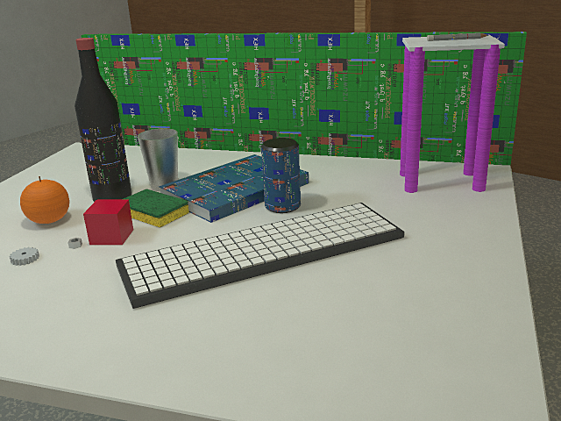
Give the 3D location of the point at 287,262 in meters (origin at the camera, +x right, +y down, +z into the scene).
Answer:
(0.010, 0.077, 0.877)

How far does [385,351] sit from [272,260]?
24.2 cm

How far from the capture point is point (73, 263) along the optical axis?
92.7 centimetres

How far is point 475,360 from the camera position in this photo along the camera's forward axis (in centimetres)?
67.6

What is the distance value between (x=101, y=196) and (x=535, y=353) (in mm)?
799

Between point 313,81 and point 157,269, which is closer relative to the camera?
point 157,269

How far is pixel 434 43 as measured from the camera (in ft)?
3.377

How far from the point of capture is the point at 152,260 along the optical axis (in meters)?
0.890

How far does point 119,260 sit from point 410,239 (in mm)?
454

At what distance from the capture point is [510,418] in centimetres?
59.2

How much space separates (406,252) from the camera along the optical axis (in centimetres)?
91.1

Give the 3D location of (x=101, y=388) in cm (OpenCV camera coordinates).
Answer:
(-19.9, 19.8, 66.0)

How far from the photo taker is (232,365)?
2.253 feet

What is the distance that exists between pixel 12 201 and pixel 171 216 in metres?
0.360

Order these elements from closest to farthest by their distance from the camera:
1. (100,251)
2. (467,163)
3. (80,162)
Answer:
(100,251), (467,163), (80,162)

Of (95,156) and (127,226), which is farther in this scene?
(95,156)

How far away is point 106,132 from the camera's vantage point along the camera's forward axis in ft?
3.556
